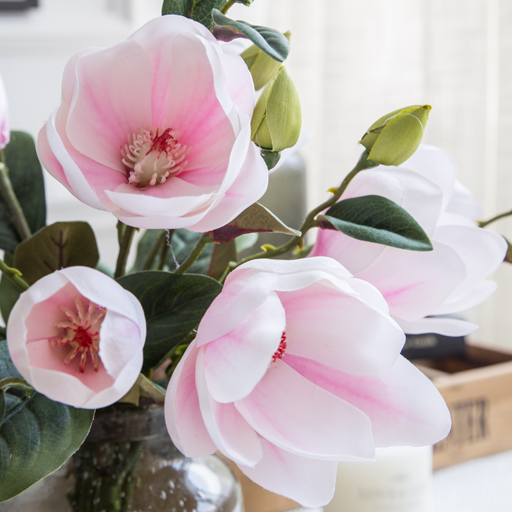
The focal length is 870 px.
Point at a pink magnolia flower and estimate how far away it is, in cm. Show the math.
Position in the image: (299, 378)
Endpoints: (176, 368), (436, 390)
Size in the image = sqrt((436 - 176)^2 + (390 - 368)^2) = 261 px
Physical size: about 10.2 cm
Depth = focal length * physical size / size in the image = 870 * 10.2 / 261 = 34.0 cm
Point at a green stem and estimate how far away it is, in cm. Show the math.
Position in the image: (312, 215)
Endpoints: (224, 278), (371, 161)
Size in the image = sqrt((371 - 224)^2 + (278 - 161)^2) = 188 px
Physical size: about 8.4 cm
Depth = focal length * physical size / size in the image = 870 * 8.4 / 188 = 38.9 cm
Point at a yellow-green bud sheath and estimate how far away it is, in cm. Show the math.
Position in the image: (277, 114)
Endpoints: (271, 150), (284, 66)
Size in the image = sqrt((284 - 271)^2 + (150 - 66)^2) = 85 px
Physical size: about 3.4 cm
Depth = focal length * physical size / size in the image = 870 * 3.4 / 85 = 34.8 cm
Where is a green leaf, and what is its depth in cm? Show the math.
Position in the image: (377, 223)
Endpoints: (327, 210), (428, 237)
Size in the image = sqrt((428 - 327)^2 + (237 - 210)^2) = 105 px
Physical size: about 4.4 cm
Depth = focal length * physical size / size in the image = 870 * 4.4 / 105 = 36.5 cm
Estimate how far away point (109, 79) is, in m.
0.35
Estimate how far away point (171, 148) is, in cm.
36.9
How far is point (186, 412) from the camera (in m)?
0.33
